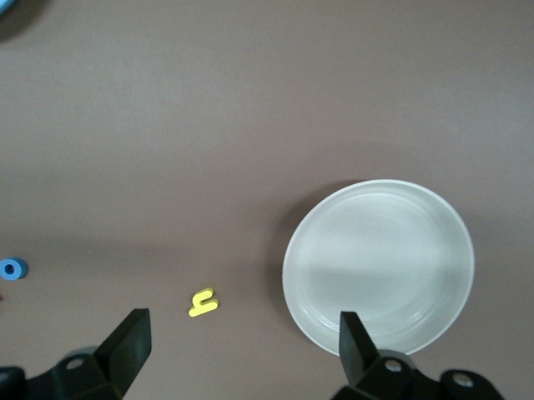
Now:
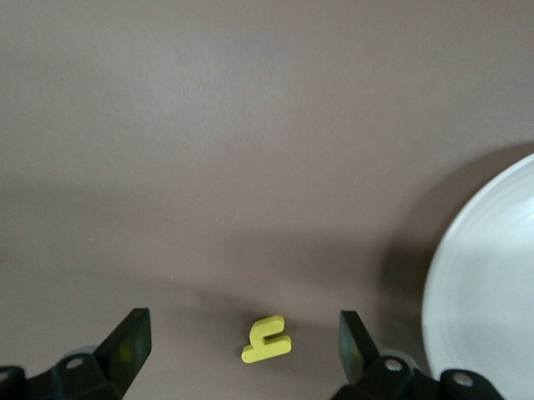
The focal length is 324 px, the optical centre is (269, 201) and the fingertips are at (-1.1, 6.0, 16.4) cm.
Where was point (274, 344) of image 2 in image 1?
[207, 304]
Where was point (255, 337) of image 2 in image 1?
[196, 301]
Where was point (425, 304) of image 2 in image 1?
[284, 264]
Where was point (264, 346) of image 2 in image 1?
[201, 306]
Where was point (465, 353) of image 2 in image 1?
[310, 291]
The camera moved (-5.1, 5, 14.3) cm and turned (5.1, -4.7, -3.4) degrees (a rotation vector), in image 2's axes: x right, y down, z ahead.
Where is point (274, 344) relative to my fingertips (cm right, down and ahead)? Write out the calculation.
Same point in image 1: (207, 304)
Lens distortion: small
With the camera's turn undone = (207, 304) rotated by (-5.1, 4.7, 3.4) degrees = (226, 332)
Shift in x = 226 - 274 = -48 px
Pixels from centre = 226 - 269 = -43 px
Depth = (focal length * move right - pixels from centre * move ahead) / shift = (324 * (-5.1) - (-43) * 14.3) / (-48) = (-1652.4 - (-614.9)) / (-48) = -1037.5 / (-48) = 21.6 cm
Right of the camera = (x - centre x) * depth / focal length = (274 - 269) * 21.6 / 324 = 0.3 cm
Down from the camera = (y - centre y) * depth / focal length = (344 - 201) * 21.6 / 324 = 9.5 cm
From the fingertips = (right, down, depth) - fingertips = (0.3, 9.5, 21.6) - (-1.1, 6.0, 16.4) = (1.4, 3.5, 5.2) cm
Between the fingers? no
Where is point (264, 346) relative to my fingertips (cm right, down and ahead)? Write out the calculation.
Same point in image 1: (201, 306)
Lens distortion: small
With the camera's turn undone = (201, 306) rotated by (-5.1, 4.7, 3.4) degrees = (220, 333)
Shift in x = 220 - 264 = -44 px
Pixels from centre = 220 - 269 = -49 px
Depth = (focal length * move right - pixels from centre * move ahead) / shift = (324 * (-5.1) - (-49) * 14.3) / (-44) = (-1652.4 - (-700.7)) / (-44) = -951.7 / (-44) = 21.6 cm
Right of the camera = (x - centre x) * depth / focal length = (264 - 269) * 21.6 / 324 = -0.3 cm
Down from the camera = (y - centre y) * depth / focal length = (346 - 201) * 21.6 / 324 = 9.7 cm
From the fingertips = (right, down, depth) - fingertips = (-0.3, 9.7, 21.6) - (-1.1, 6.0, 16.4) = (0.8, 3.7, 5.2) cm
Between the fingers? no
